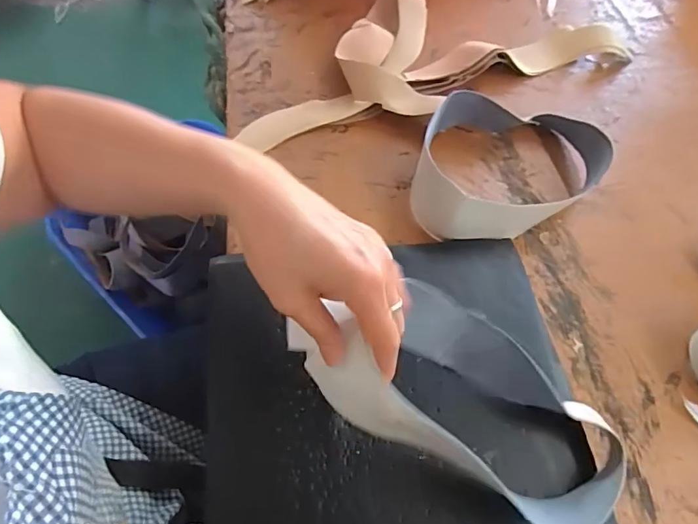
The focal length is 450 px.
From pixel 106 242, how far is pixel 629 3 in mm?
1118

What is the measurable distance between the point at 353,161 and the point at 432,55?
24.2 cm

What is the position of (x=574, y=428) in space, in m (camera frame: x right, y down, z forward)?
(0.193, 0.143, 0.391)

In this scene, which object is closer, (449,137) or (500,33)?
(449,137)

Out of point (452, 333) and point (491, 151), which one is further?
point (491, 151)

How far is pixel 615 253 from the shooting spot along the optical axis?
1.661 feet

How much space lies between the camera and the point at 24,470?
0.697ft

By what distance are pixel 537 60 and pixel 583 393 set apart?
0.480 m

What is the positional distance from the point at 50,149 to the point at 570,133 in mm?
540

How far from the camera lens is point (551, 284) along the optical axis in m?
0.484

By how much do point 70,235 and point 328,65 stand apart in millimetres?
772

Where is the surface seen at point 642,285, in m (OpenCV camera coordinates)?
(0.308, 0.026, 0.491)

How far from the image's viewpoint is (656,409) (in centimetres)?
42.1

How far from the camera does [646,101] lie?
0.650 metres

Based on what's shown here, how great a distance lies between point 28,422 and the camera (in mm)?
229

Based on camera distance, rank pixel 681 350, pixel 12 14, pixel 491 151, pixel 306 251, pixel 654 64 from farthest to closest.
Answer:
1. pixel 12 14
2. pixel 654 64
3. pixel 491 151
4. pixel 681 350
5. pixel 306 251

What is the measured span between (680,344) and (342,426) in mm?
350

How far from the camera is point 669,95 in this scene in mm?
661

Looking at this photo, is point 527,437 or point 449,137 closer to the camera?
point 527,437

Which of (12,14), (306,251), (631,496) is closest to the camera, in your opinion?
(306,251)

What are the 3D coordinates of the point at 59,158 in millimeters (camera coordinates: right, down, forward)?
(-208, -74, 322)

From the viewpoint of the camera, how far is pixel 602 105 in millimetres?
635

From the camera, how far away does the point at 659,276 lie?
0.499 metres
